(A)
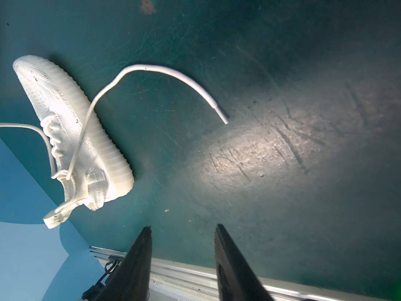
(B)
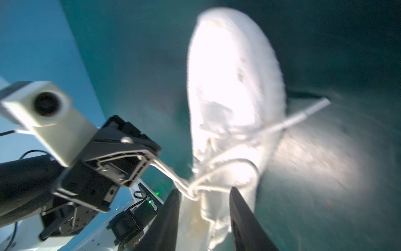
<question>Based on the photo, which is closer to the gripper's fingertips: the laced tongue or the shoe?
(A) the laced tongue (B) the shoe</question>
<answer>A</answer>
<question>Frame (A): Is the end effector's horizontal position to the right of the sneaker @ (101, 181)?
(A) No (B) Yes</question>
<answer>B</answer>
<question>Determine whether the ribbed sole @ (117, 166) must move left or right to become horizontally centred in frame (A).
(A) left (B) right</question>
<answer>B</answer>
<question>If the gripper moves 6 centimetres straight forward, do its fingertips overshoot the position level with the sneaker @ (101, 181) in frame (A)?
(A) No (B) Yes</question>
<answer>A</answer>
